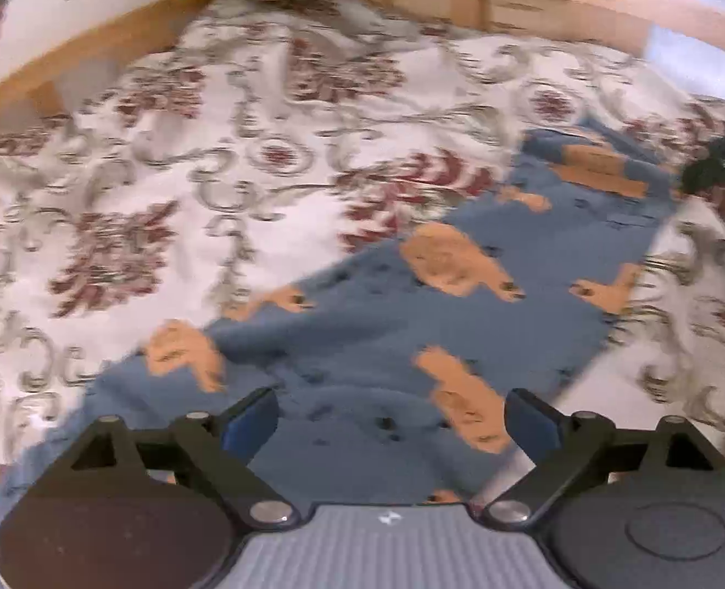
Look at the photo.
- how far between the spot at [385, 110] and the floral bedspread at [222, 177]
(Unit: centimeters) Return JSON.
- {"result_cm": 20.1}
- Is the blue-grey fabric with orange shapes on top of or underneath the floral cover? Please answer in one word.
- On
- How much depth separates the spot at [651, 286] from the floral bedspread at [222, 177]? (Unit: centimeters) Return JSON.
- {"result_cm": 17.2}
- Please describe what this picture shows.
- A blue-grey piece of fabric with orange shapes lies spread on a cream cover with dark red floral and scroll patterns, with a dark two-fingered gripper in the foreground.
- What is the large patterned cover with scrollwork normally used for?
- Covering a bed
